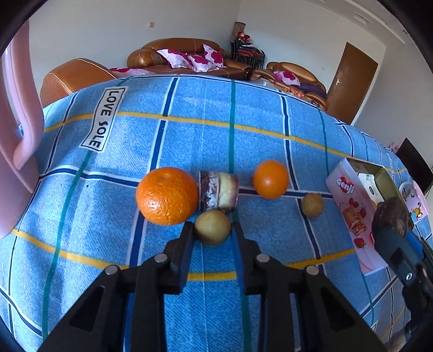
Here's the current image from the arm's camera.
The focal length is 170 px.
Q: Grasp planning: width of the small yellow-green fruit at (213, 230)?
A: 2.3 cm
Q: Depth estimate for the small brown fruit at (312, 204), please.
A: Roughly 14.2 cm from the viewpoint.
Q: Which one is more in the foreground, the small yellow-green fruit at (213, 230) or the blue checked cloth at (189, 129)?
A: Closer: the small yellow-green fruit
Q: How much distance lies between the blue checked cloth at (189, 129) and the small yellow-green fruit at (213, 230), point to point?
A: They're about 11.7 cm apart.
